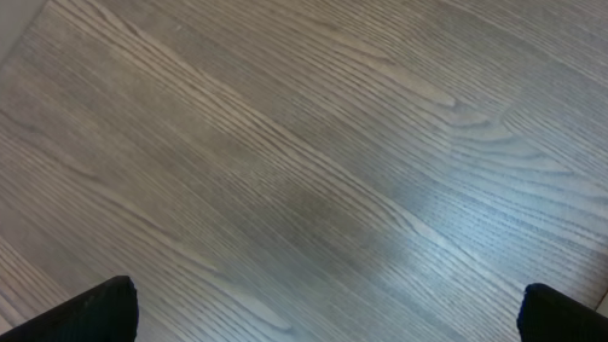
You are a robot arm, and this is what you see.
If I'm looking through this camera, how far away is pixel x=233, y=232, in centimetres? It's about 42.2 centimetres away.
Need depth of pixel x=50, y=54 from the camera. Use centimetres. It's about 48.0 centimetres away.
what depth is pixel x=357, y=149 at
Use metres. I'd estimate 0.406 metres.
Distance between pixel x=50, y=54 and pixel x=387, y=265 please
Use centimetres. Around 45.8 centimetres, point to point.
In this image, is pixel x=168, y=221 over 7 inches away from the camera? Yep
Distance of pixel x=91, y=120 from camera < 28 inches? Yep
